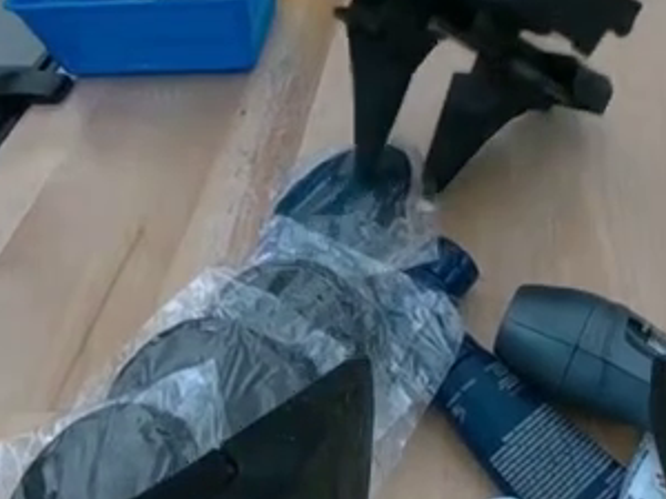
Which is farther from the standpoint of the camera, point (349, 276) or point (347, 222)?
point (347, 222)

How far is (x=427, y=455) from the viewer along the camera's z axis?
0.274 metres

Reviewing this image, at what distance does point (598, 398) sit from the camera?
9.76 inches

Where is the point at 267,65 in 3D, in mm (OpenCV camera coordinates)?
(-41, -120, 484)

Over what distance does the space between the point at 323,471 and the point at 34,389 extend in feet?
0.933

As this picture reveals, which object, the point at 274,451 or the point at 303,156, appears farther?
the point at 303,156

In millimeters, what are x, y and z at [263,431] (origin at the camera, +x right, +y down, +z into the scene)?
(-7, 20, 80)

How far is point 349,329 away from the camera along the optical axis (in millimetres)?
295

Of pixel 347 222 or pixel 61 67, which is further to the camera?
pixel 61 67

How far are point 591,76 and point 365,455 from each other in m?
0.320

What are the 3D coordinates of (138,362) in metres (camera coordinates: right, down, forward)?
(-0.077, 0.046, 0.305)

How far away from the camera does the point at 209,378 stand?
292 mm

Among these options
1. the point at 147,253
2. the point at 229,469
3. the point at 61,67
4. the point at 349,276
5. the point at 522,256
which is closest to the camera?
the point at 229,469

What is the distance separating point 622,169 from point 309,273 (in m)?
0.180

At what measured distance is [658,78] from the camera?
0.414 m

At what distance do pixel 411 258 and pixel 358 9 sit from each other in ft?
0.380

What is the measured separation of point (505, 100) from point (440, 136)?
1.52 inches

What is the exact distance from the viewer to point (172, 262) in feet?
1.210

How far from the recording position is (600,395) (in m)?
0.247

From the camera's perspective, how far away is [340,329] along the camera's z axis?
0.972ft

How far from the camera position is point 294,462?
0.235 ft

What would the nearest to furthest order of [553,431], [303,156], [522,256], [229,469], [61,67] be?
[229,469] → [553,431] → [522,256] → [303,156] → [61,67]

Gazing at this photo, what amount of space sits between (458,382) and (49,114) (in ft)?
1.092
